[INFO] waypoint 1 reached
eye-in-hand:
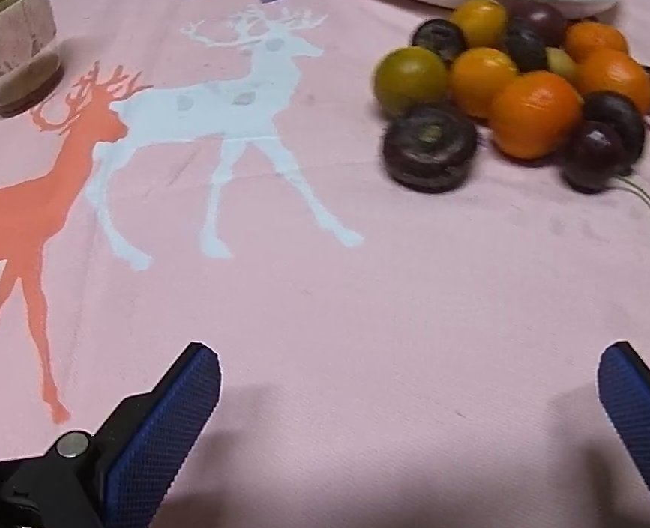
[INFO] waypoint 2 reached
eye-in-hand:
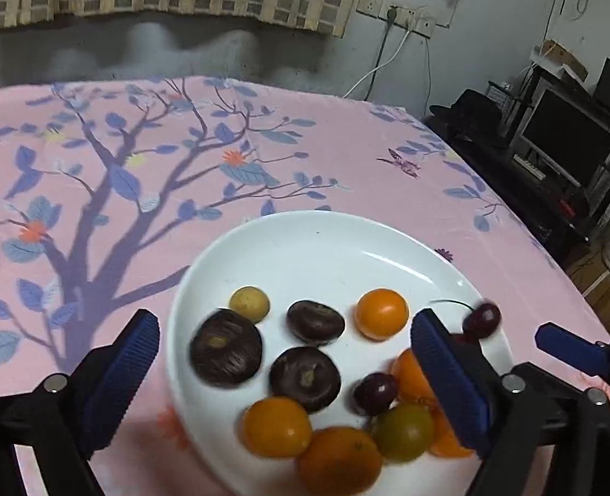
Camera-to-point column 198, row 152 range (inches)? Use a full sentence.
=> Seen from the camera, point column 198, row 152 lies at a depth of 14.0 inches.
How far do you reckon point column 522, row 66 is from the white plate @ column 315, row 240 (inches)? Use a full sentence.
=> Taking depth into account, point column 522, row 66 and the white plate @ column 315, row 240 are 63.8 inches apart.
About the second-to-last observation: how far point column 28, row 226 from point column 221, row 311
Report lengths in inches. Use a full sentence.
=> Point column 28, row 226 and point column 221, row 311 are 4.9 inches apart.
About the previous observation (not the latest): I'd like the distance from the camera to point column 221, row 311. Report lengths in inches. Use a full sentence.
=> The distance between the lens and point column 221, row 311 is 6.5 inches.
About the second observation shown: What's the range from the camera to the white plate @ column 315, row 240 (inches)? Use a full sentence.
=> The white plate @ column 315, row 240 sits 11.5 inches from the camera.
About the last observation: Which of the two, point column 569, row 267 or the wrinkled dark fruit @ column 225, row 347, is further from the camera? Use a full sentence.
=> Seen from the camera, of point column 569, row 267 and the wrinkled dark fruit @ column 225, row 347 the further one is point column 569, row 267.
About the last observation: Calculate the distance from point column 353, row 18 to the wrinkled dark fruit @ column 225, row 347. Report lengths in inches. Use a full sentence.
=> distance from point column 353, row 18 to the wrinkled dark fruit @ column 225, row 347 is roughly 43.0 inches
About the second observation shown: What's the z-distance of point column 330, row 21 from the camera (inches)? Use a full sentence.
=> From the lens, point column 330, row 21 is about 30.6 inches away.
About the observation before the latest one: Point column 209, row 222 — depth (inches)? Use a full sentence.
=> Along the camera's viewing axis, point column 209, row 222 is 7.4 inches out.
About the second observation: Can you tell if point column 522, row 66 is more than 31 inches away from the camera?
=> yep
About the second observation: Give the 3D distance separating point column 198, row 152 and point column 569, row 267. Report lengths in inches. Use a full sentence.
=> The straight-line distance between point column 198, row 152 and point column 569, row 267 is 49.1 inches.
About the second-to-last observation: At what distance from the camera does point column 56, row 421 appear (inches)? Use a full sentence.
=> From where the picture was taken, point column 56, row 421 is about 5.6 inches away.
